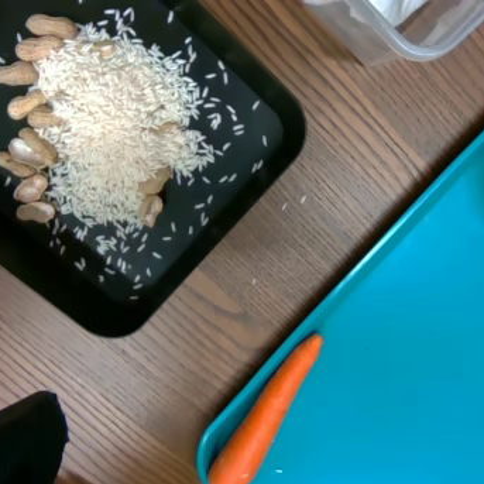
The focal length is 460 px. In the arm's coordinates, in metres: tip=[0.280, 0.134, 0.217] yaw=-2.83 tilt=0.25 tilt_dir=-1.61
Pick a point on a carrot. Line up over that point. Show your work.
Carrot: pixel (236, 464)
Where the gripper would land: (252, 232)
Gap right in the picture ~ -0.013 m
Gap up in the picture ~ -0.161 m
Picture right, in the arm's axes = (cos(yaw), sin(yaw)) = (cos(-2.83), sin(-2.83)) = (-0.952, -0.307)
Picture up, in the arm's axes = (-sin(yaw), cos(yaw)) = (0.307, -0.952)
Move = gap right * picture right + gap up * picture up = -0.013 * (-0.952, -0.307) + (-0.161) * (0.307, -0.952) = (-0.037, 0.157) m
Goal = tip + move = (0.280, 0.134) + (-0.037, 0.157) = (0.243, 0.291) m
Length of the move = sqrt((-0.037)**2 + 0.157**2) = 0.161 m
Lined up before the move (within 0.02 m)? 0.161 >= 0.02, so no
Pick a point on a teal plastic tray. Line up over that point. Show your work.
Teal plastic tray: pixel (466, 322)
Where the gripper would land: (252, 232)
Gap right in the picture ~ 0.158 m
Gap up in the picture ~ -0.068 m
Picture right, in the arm's axes = (cos(yaw), sin(yaw)) = (cos(-2.83), sin(-2.83)) = (-0.952, -0.307)
Picture up, in the arm's axes = (-sin(yaw), cos(yaw)) = (0.307, -0.952)
Move = gap right * picture right + gap up * picture up = 0.158 * (-0.952, -0.307) + (-0.068) * (0.307, -0.952) = (-0.171, 0.016) m
Goal = tip + move = (0.280, 0.134) + (-0.171, 0.016) = (0.109, 0.150) m
Length of the move = sqrt((-0.171)**2 + 0.016**2) = 0.172 m
Lined up before the move (within 0.02 m)? 0.172 >= 0.02, so no
